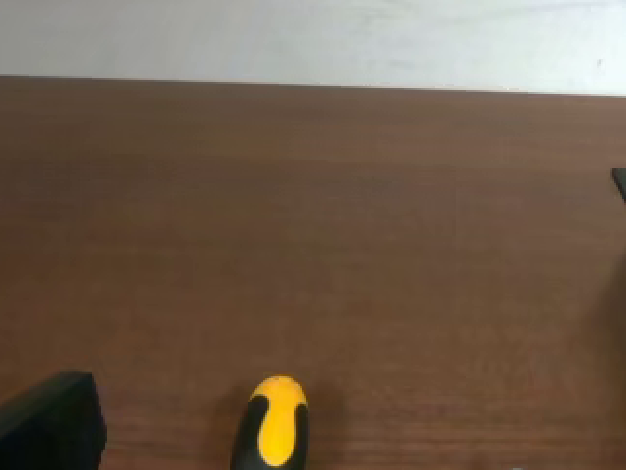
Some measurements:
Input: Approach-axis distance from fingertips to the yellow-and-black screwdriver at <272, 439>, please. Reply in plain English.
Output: The fingertips would come level with the yellow-and-black screwdriver at <272, 439> after a forward move of 4.2 in.
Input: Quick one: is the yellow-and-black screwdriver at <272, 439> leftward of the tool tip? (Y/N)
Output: Y
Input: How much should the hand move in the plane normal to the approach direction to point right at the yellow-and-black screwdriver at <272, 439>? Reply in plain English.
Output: The sideways and vertical offset from the gripper's axis to the yellow-and-black screwdriver at <272, 439> is 2.1 in to the left and 5.1 in down.
